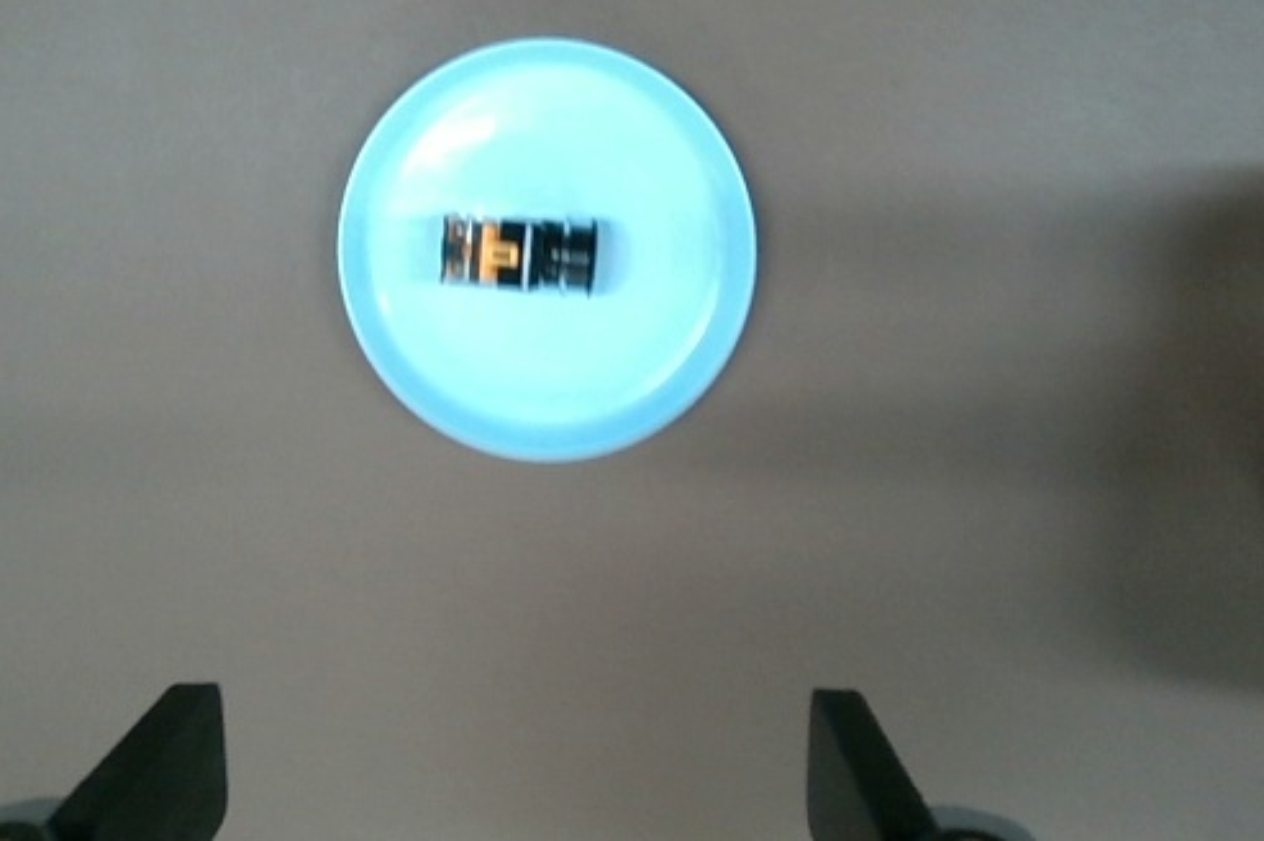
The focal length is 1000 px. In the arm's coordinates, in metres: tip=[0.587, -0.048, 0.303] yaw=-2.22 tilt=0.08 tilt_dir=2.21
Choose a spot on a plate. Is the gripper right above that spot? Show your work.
Plate: at (549, 385)
Where the gripper would land: (573, 391)
Error right in the image ≈ -0.011 m
Error up in the image ≈ 0.003 m
Image right, in the arm's axes = (cos(yaw), sin(yaw)) = (cos(-2.22), sin(-2.22)) = (-0.605, -0.797)
Image up, in the arm's axes = (-sin(yaw), cos(yaw)) = (0.797, -0.605)
Move = error right × image right + error up × image up = -0.011 × (-0.605, -0.797) + 0.003 × (0.797, -0.605) = (0.009, 0.007) m
Target = tip + move = (0.587, -0.048) + (0.009, 0.007) = (0.596, -0.041) m
Length of the move = √(0.009² + 0.007²) = 0.011 m
Lined up (within 0.02 m)? 0.011 < 0.02, so yes
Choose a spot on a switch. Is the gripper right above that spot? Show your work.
Switch: at (524, 249)
Where the gripper would land: (573, 391)
Error right in the image ≈ -0.019 m
Error up in the image ≈ 0.067 m
Image right, in the arm's axes = (cos(yaw), sin(yaw)) = (cos(-2.22), sin(-2.22)) = (-0.605, -0.797)
Image up, in the arm's axes = (-sin(yaw), cos(yaw)) = (0.797, -0.605)
Move = error right × image right + error up × image up = -0.019 × (-0.605, -0.797) + 0.067 × (0.797, -0.605) = (0.065, -0.025) m
Target = tip + move = (0.587, -0.048) + (0.065, -0.025) = (0.652, -0.073) m
Length of the move = √(0.065² + (-0.025)²) = 0.070 m
Lined up (within 0.02 m)? 0.070 ≥ 0.02, so no
